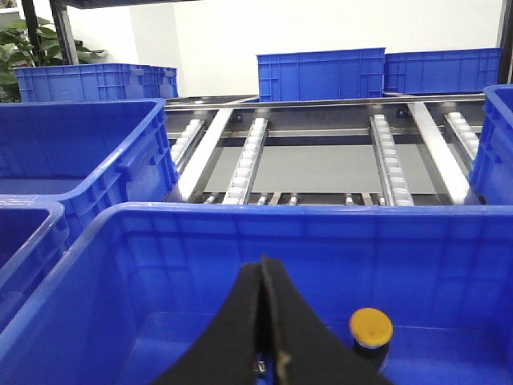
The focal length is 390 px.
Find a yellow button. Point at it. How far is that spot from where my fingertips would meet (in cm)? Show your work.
Where the fingertips would meet: pixel (264, 291), depth ≈ 11.7 cm
Yellow button: pixel (371, 326), depth ≈ 36.8 cm
Ahead = object depth - fingertip depth = 36.8 - 11.7 = 25.1 cm
Right of the fingertips ≈ 10.6 cm
Down from the fingertips ≈ 10.1 cm
Distance = sqrt(ahead^2 + right^2 + down^2) = sqrt(25.1^2 + 10.6^2 + 10.1^2) = 29.1 cm
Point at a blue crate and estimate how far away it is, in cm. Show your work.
Location: (349, 74)
Edges: (260, 79), (382, 72)
Apparent span = sqrt((382 - 260)^2 + (79 - 72)^2) = 122 px
Real span ≈ 42.4 cm
Depth = focal length * real span / apparent span = 390 * 42.4 / 122 = 135.5 cm
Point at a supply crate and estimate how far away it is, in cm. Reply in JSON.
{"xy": [91, 156], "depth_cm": 79.5}
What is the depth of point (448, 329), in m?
0.444
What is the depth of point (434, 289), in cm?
41.7
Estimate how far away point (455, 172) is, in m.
0.686
